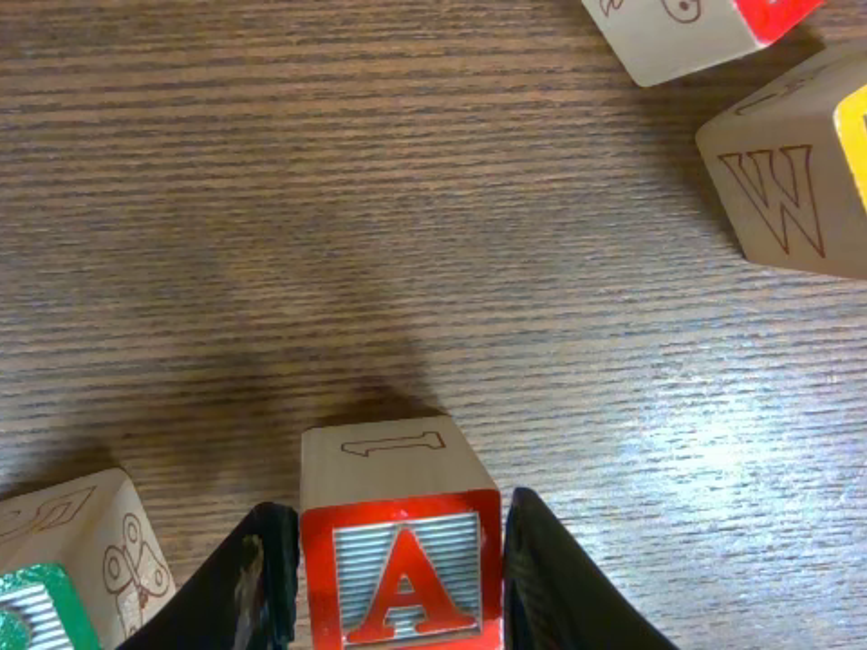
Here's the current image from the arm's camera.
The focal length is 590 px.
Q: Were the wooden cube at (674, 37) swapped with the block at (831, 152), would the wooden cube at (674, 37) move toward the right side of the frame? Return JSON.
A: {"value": "yes"}
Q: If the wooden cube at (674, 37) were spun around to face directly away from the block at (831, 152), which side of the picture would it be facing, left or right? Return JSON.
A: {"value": "left"}
